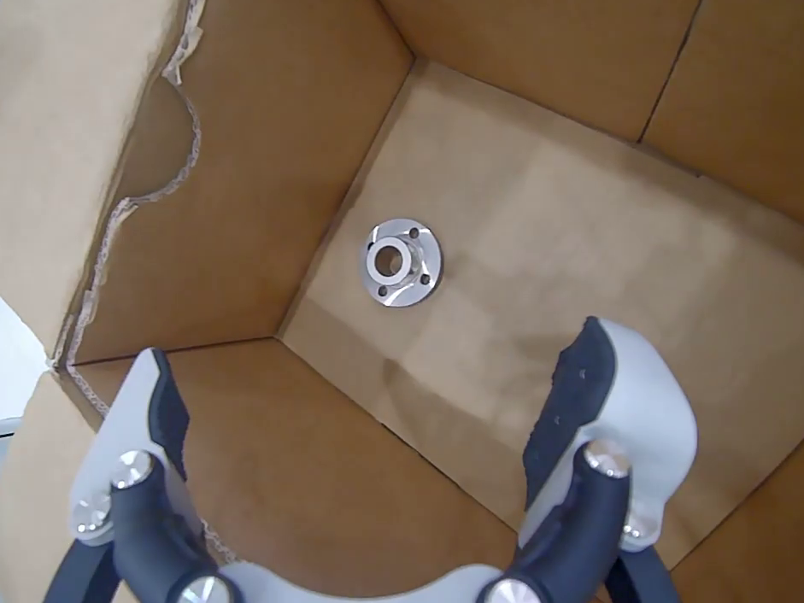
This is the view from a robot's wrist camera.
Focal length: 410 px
**Question:** For a 30 millimeters opening, is the flange narrow enough? (yes/no)
**Answer:** No

**Question:** Compute the depth of the box in camera coordinates. Measure in millimetres. Number only.
**Answer:** 143

